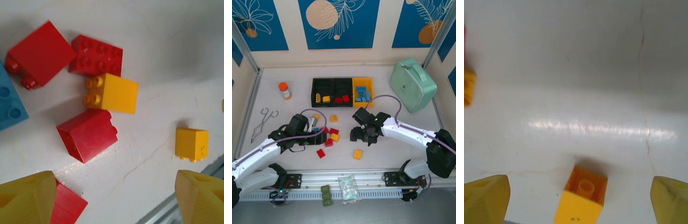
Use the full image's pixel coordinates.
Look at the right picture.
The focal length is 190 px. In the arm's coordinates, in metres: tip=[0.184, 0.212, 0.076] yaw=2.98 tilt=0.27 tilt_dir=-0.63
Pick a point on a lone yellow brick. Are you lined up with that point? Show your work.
Lone yellow brick: at (582, 197)
Spot straight below the gripper: (600, 132)
Gap right in the picture ≈ -0.007 m
Gap up in the picture ≈ -0.041 m
Picture right, in the arm's axes = (cos(yaw), sin(yaw)) = (cos(2.98), sin(2.98)) = (-0.987, 0.161)
Picture up, in the arm's axes = (-sin(yaw), cos(yaw)) = (-0.161, -0.987)
Move = gap right × picture right + gap up × picture up = -0.007 × (-0.987, 0.161) + (-0.041) × (-0.161, -0.987) = (0.014, 0.039) m
Target = tip + move = (0.184, 0.212) + (0.014, 0.039) = (0.198, 0.251) m
Distance to move = √(0.014² + 0.039²) = 0.041 m
Lined up (within 0.02 m)? 0.041 ≥ 0.02, so no
